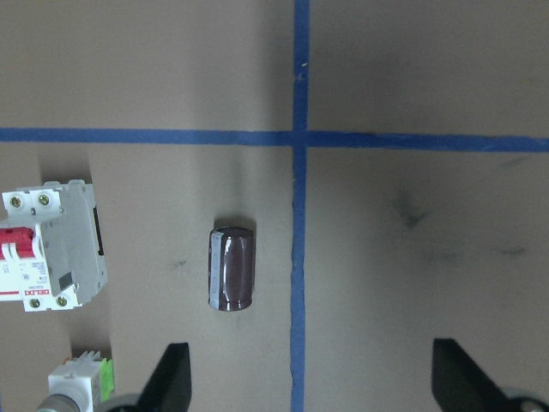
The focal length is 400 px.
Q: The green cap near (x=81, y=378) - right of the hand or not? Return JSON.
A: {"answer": false}
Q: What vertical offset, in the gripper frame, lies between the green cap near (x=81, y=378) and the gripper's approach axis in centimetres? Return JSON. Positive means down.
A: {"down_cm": 7.1}
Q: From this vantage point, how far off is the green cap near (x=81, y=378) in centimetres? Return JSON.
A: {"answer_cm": 27.0}
